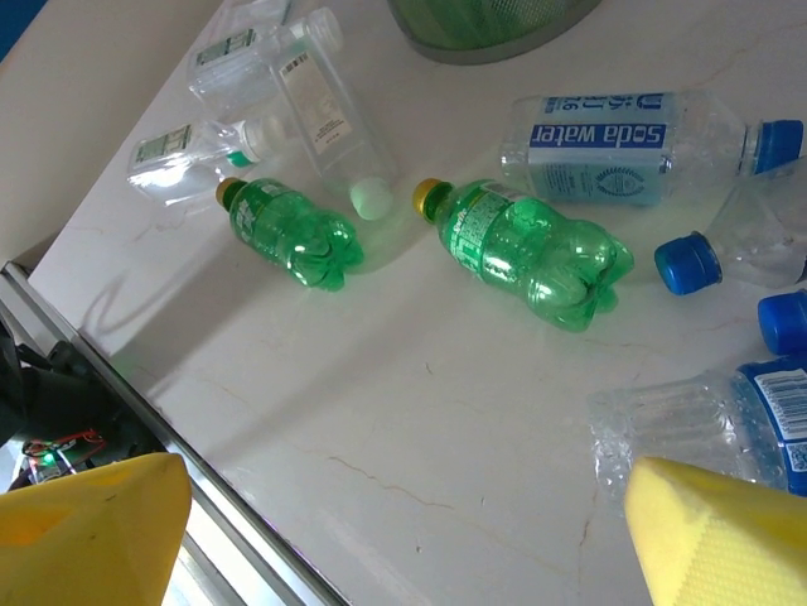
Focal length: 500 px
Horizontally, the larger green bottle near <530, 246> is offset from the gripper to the right.
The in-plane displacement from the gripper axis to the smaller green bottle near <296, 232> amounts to 8.1 cm to the left and 4.6 cm down.
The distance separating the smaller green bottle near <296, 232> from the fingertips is 29.6 cm.
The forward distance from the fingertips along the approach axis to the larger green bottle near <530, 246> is 19.9 cm.
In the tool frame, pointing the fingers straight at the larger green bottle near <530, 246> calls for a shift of 7.0 cm to the right and 2.6 cm down.
